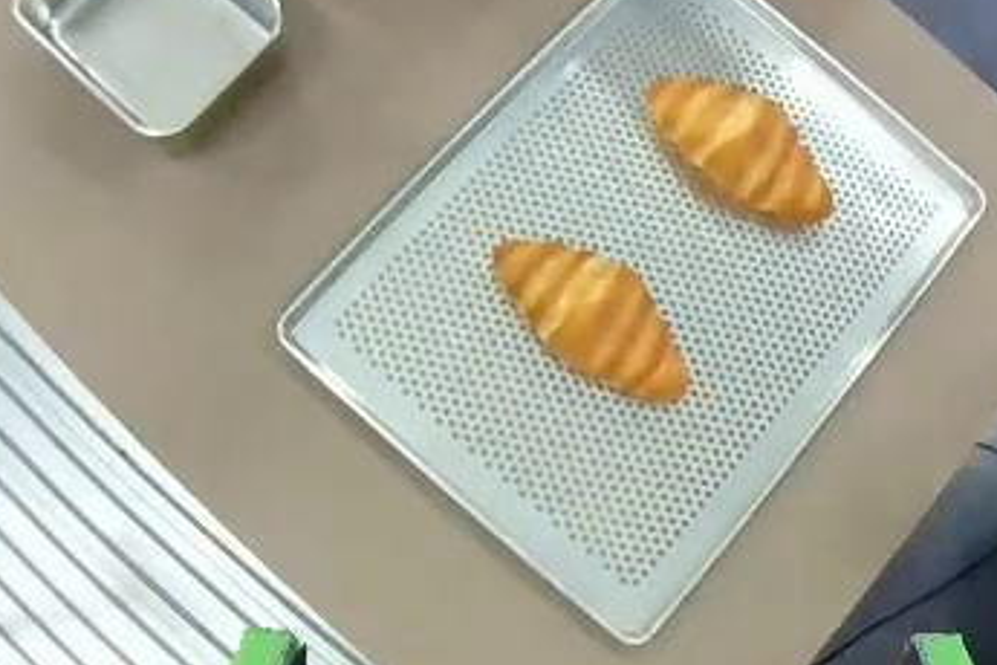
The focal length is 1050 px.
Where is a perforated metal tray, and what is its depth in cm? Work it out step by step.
Pixel: (614, 492)
Endpoints: (468, 128), (815, 429)
Size in the image = √((815 − 468)² + (429 − 128)²) = 459 px
True size ≈ 30.7 cm
Distance from the camera = focal length × true size ÷ size in the image = 1050 × 30.7 ÷ 459 = 70.2 cm
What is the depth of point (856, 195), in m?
0.718
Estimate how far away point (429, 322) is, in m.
0.663
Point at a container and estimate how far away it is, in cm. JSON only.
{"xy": [143, 7], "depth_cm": 67.7}
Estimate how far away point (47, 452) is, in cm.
74.0
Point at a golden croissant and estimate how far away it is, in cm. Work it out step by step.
Pixel: (582, 299)
Endpoints: (545, 242), (651, 401)
Size in the image = √((651 − 545)² + (401 − 242)²) = 191 px
True size ≈ 11.8 cm
Distance from the camera = focal length × true size ÷ size in the image = 1050 × 11.8 ÷ 191 = 64.9 cm
